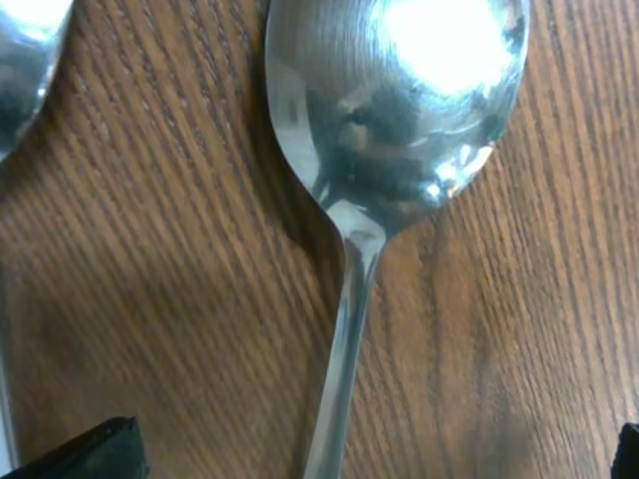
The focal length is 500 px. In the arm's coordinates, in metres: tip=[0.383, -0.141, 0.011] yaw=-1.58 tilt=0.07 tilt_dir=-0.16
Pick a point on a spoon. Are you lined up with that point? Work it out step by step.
Spoon: at (394, 63)
Going straight down, the gripper lands at: (373, 385)
Gap right in the image ≈ 0.003 m
Gap up in the image ≈ 0.068 m
Image right, in the arm's axes = (cos(yaw), sin(yaw)) = (cos(-1.58), sin(-1.58)) = (-0.009, -1.000)
Image up, in the arm's axes = (-sin(yaw), cos(yaw)) = (1.000, -0.009)
Move = gap right × image right + gap up × image up = 0.003 × (-0.009, -1.000) + 0.068 × (1.000, -0.009) = (0.068, -0.004) m
Goal = tip + move = (0.383, -0.141) + (0.068, -0.004) = (0.451, -0.145) m
Distance to move = √(0.068² + (-0.004)²) = 0.068 m
Lined up (within 0.02 m)? 0.068 ≥ 0.02, so no
